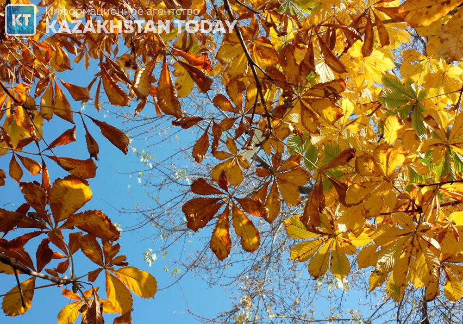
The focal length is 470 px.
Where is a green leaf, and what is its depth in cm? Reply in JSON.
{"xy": [418, 121], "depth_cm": 126.4}
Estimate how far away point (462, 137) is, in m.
1.210
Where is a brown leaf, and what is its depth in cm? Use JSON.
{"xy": [168, 94], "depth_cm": 113.0}
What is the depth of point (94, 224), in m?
1.033
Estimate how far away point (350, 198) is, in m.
1.153
